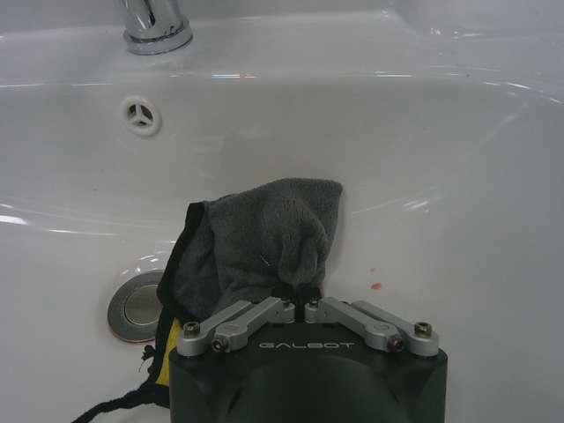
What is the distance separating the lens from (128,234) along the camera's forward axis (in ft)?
0.974

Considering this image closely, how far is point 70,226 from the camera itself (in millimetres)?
305

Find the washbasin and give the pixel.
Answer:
[459,176]

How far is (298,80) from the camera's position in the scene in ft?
0.726

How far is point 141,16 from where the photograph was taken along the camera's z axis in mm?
249
